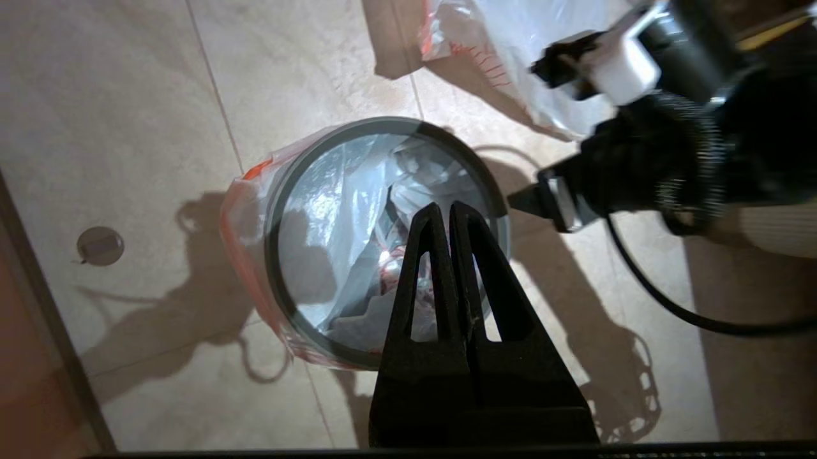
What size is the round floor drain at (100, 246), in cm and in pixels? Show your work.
Physical size ≈ 6.0 cm
Endpoints: (100, 225), (100, 266)
Size in the image = 266 - 225 = 41 px
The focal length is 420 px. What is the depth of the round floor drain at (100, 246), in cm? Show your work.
Distance from the camera = focal length * physical size / size in the image = 420 * 6.0 / 41 = 61.5 cm
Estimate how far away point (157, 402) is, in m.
0.649
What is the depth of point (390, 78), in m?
0.700
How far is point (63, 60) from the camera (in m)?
0.601
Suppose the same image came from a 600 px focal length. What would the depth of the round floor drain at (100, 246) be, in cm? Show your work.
Distance from the camera = focal length * physical size / size in the image = 600 * 6.0 / 41 = 87.8 cm
